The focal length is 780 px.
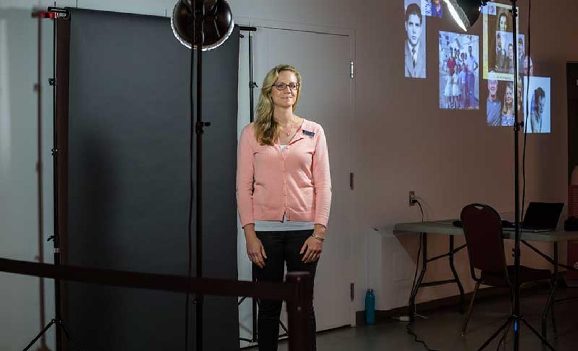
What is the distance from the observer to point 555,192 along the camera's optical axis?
7.75m

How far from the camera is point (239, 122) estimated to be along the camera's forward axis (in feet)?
16.8

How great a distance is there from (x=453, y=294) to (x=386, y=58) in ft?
6.75

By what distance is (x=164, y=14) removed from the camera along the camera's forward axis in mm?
4754

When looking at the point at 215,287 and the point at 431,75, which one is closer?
the point at 215,287

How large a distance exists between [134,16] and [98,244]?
1308 mm

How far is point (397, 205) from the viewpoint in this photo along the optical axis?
6.18 meters

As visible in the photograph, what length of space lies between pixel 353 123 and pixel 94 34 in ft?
7.09

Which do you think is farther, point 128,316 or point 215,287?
point 128,316

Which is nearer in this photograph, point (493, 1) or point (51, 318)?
point (51, 318)

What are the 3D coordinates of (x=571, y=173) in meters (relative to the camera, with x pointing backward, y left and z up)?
(-7.57, -2.73, 0.02)

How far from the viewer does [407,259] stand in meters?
6.11

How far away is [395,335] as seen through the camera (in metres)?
5.50

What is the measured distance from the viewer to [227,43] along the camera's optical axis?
4832 mm

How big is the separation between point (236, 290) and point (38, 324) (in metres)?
2.46

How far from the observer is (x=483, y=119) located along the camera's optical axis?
694 centimetres

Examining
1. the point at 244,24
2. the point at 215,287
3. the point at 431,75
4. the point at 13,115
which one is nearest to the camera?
the point at 215,287

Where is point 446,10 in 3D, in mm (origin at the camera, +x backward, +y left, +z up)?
(-6523, -1314, 1370)

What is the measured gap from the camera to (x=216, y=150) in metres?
4.78

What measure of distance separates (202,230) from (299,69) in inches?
55.0

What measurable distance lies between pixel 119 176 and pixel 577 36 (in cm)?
546

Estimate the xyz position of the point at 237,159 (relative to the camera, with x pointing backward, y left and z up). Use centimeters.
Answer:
(-450, 30, 9)

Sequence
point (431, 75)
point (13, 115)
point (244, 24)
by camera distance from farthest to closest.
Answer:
point (431, 75) > point (244, 24) > point (13, 115)
